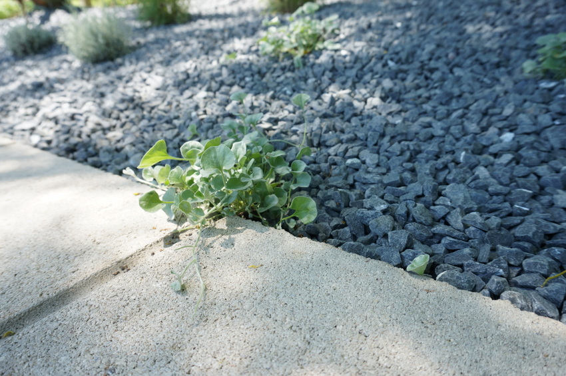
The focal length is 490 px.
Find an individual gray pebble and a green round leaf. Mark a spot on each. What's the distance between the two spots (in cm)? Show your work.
Individual gray pebble: at (458, 279), depth ~ 39.7 cm
Green round leaf: at (217, 158), depth ~ 42.2 cm
Offset in the image plane ~ 22.0 cm
Depth offset = 42.2 - 39.7 = 2.5 cm
Straight-line distance = sqrt(offset in the image plane**2 + depth offset**2) = sqrt(22.0**2 + 2.5**2) = 22.1 cm
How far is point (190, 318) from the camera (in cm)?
37.0
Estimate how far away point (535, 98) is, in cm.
62.4
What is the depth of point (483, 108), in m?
0.63
